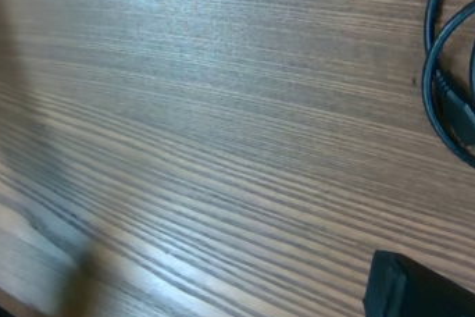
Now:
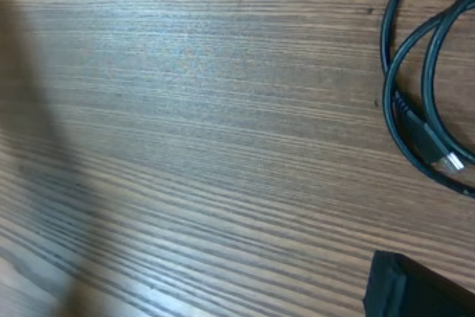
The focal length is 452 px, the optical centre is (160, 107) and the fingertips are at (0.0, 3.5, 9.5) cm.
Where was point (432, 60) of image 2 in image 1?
out of view
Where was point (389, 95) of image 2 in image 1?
[429, 73]
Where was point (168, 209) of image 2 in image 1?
[189, 176]
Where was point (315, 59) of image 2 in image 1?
[354, 32]
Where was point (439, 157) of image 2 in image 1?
out of view
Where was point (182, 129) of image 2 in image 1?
[208, 97]
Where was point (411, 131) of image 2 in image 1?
[449, 112]
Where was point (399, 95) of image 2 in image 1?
[440, 74]
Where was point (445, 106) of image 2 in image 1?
out of view
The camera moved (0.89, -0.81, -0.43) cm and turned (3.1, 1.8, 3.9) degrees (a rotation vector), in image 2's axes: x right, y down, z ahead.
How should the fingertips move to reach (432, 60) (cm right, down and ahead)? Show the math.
In image 1: out of view, so can't triangulate
Depth by eye ~ 24.2 cm
Right of the camera = (x - centre x) * depth / focal length = (432 - 160) * 24.2 / 452 = 14.6 cm
Down from the camera = (y - centre y) * depth / focal length = (60 - 107) * 24.2 / 452 = -2.5 cm
Offset = (right, down, depth) - fingertips = (14.6, -2.5, 24.2) - (0.0, 3.5, 9.5) = (14.6, -6.0, 14.7) cm
If I closed now, would that point be between the fingertips? no
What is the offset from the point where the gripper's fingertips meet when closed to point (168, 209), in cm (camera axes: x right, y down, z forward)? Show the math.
In image 1: (189, 176)
Lens distortion: small
With the camera's turn undone = (189, 176) rotated by (-3.1, -1.8, -3.9) degrees = (180, 199)
Parallax in x = 180 - 168 = 12 px
Pixels from centre = 180 - 160 = 20 px
Depth = (focal length * move right - pixels from centre * move ahead) / parallax = (452 * 0.89 - 20 * (-0.43)) / 12 = (402.28 - (-8.6)) / 12 = 410.88 / 12 = 34.2 cm
Right of the camera = (x - centre x) * depth / focal length = (168 - 160) * 34.2 / 452 = 0.6 cm
Down from the camera = (y - centre y) * depth / focal length = (209 - 107) * 34.2 / 452 = 7.7 cm
Offset = (right, down, depth) - fingertips = (0.6, 7.7, 34.2) - (0.0, 3.5, 9.5) = (0.6, 4.2, 24.7) cm
If I closed now, would that point be between the fingertips? no
